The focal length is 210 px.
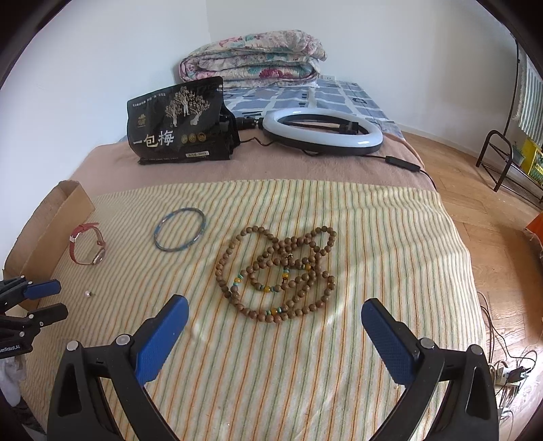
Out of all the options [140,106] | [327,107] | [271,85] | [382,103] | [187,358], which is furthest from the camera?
[382,103]

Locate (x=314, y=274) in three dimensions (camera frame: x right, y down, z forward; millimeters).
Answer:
(36, 34, 179)

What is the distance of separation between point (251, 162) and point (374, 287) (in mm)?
261

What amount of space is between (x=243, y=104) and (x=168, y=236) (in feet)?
2.05

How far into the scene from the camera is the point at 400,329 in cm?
7.1

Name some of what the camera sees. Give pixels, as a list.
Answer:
- bangle (179, 230)
- earring (89, 293)
- ring light (322, 132)
- bead necklace (278, 273)
- folded quilt (255, 56)
- watch (87, 244)

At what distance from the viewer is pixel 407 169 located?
0.30 m

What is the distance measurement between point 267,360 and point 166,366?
9.0 cm

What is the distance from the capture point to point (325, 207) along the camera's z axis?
0.795 feet

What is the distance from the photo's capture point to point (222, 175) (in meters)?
0.31

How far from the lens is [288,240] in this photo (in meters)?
0.20

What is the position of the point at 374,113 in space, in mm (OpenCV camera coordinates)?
(345, -416, 561)

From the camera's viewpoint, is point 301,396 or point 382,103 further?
point 382,103

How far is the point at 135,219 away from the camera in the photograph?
258mm

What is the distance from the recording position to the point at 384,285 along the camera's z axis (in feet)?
0.57

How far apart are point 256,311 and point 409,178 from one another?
1.015ft

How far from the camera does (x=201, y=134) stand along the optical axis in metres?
0.30

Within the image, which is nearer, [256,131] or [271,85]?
[256,131]
